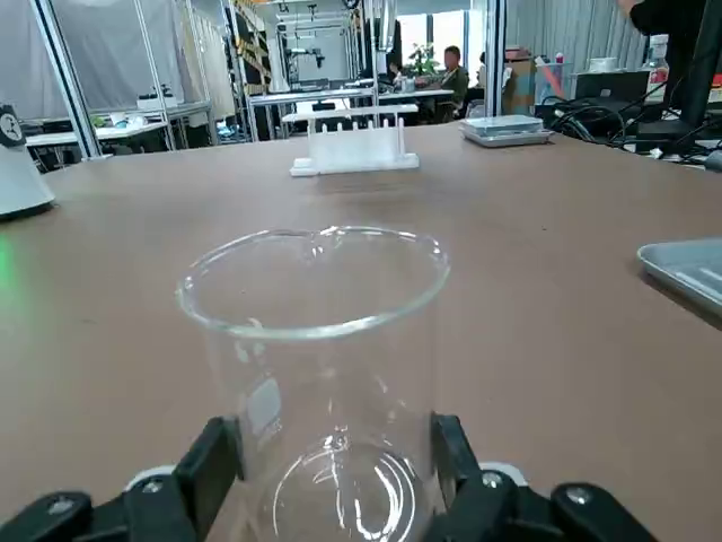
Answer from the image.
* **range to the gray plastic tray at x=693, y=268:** 311 millimetres.
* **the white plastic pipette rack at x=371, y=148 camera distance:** 743 millimetres.
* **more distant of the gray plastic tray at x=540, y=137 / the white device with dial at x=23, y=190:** The gray plastic tray.
